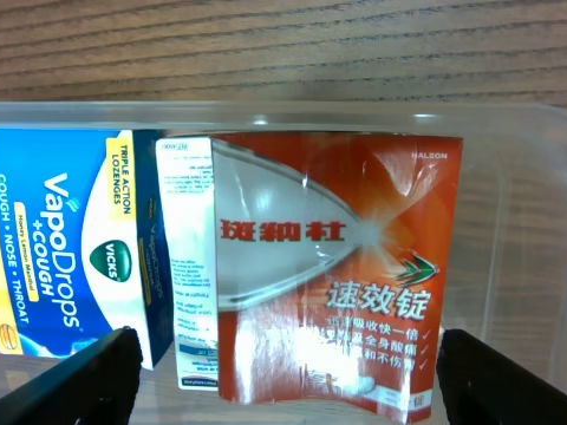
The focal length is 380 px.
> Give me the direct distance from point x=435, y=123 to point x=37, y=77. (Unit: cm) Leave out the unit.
19.2
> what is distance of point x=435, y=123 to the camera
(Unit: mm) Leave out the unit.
169
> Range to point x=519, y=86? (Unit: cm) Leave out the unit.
16.1
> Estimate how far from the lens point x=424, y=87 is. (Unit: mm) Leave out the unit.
166
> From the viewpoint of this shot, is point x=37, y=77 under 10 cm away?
Nope
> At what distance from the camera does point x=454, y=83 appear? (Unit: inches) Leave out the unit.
6.4
